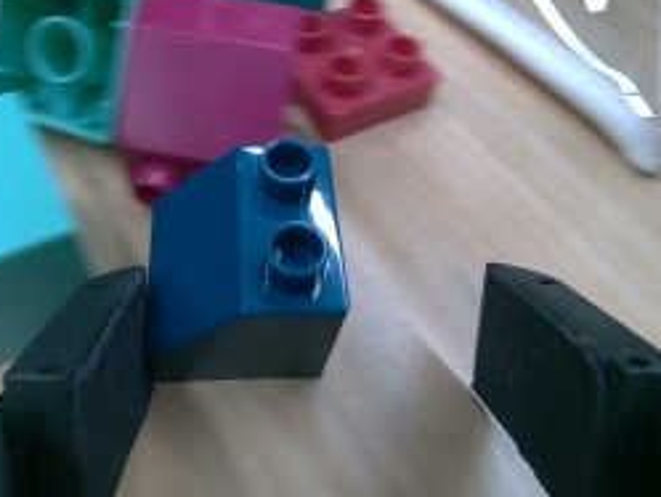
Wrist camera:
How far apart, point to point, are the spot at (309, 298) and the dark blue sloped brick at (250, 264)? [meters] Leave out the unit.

0.009

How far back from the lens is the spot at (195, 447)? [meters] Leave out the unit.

0.098

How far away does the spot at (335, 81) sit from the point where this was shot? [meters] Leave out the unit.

0.131

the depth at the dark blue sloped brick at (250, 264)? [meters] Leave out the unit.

0.075

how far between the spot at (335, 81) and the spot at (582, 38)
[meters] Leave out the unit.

0.083

